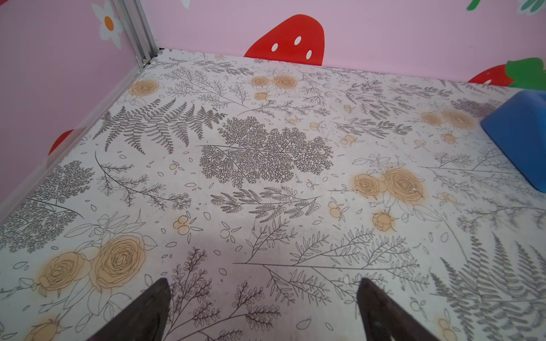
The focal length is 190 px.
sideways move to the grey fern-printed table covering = Left: 0.4 cm.
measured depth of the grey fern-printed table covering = 19.6 cm.
